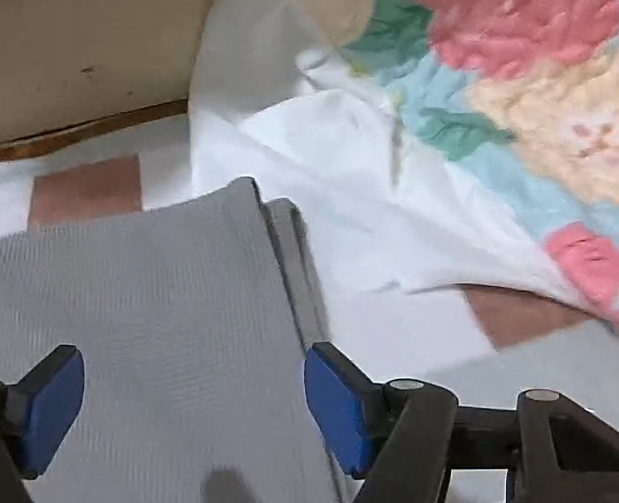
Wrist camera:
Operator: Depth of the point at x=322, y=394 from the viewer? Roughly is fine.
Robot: 0.12 metres
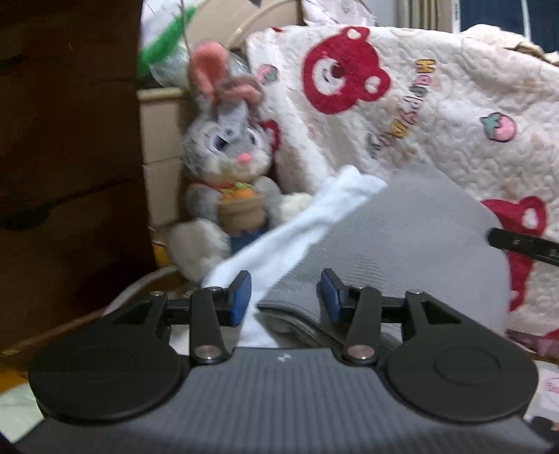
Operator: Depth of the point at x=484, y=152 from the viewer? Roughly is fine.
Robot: 0.35 metres
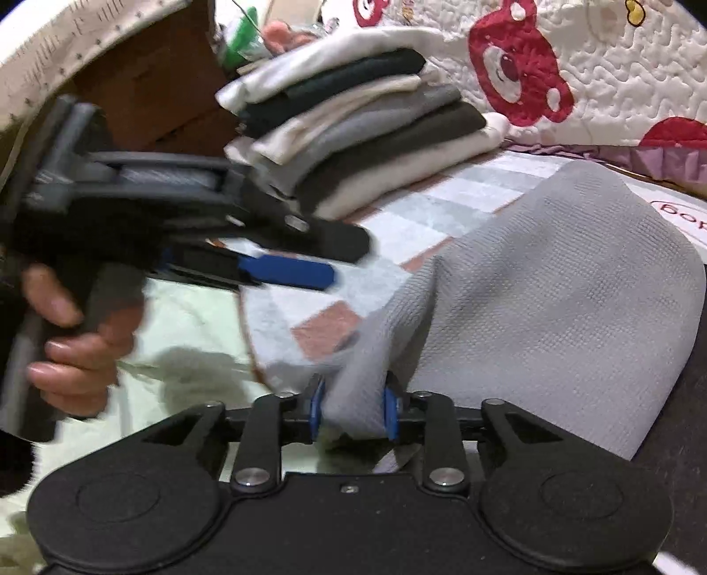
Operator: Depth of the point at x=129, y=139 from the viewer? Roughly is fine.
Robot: 0.58 metres
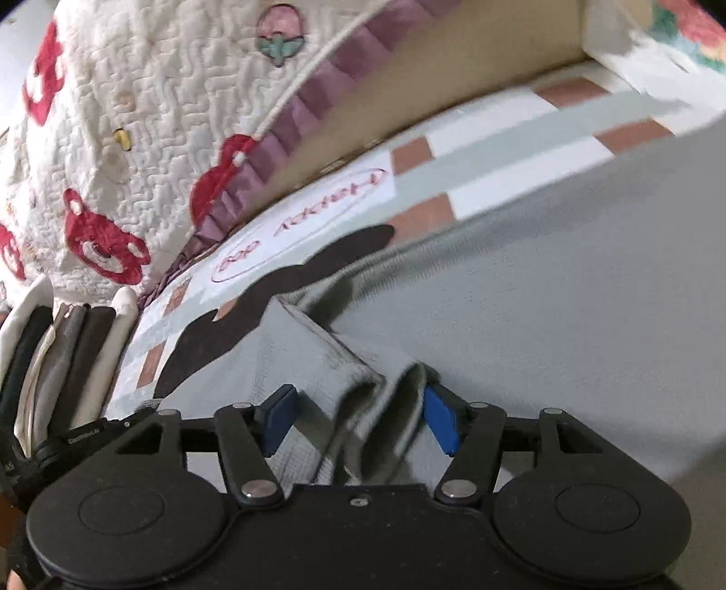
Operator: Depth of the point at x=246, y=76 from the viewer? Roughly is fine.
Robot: 0.32 metres
